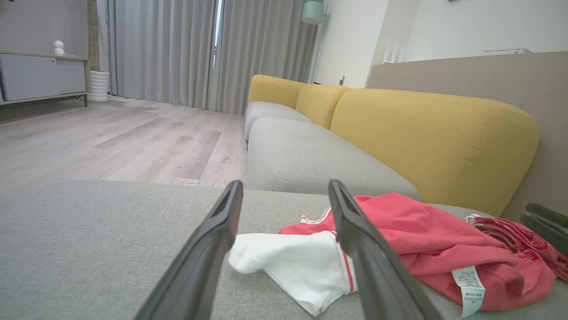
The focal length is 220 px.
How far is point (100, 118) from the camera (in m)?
1.931
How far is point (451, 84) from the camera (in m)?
1.074
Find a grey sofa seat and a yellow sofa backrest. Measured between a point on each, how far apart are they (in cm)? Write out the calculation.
Grey sofa seat: pixel (300, 156), depth ≈ 76.2 cm
Yellow sofa backrest: pixel (456, 142), depth ≈ 70.0 cm
Gap in the image plane ≈ 51.0 cm
Depth gap = 76.2 − 70.0 = 6.2 cm
Distance = √(gap in the image plane² + depth gap²) = √(51.0² + 6.2²) = 51.4 cm
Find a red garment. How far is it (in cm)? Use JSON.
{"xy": [440, 246], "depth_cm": 26.1}
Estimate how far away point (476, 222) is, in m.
0.418
